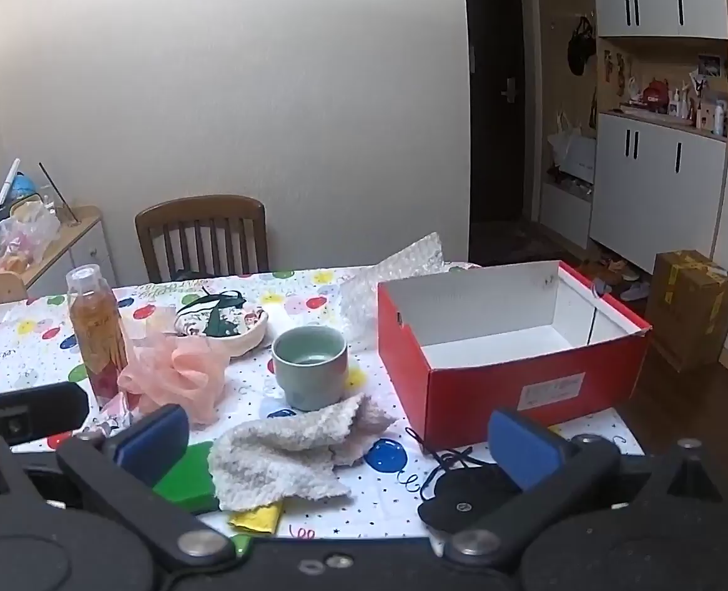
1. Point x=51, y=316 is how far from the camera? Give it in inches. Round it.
Estimated at 30 inches.
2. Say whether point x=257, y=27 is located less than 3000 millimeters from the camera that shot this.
yes
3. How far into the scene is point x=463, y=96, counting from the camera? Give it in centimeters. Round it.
Its depth is about 145 centimeters.
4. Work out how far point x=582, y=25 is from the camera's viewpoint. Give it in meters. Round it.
2.59 meters, roughly.
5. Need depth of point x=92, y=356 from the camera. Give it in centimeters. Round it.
48 centimeters.
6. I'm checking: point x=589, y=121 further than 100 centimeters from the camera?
yes
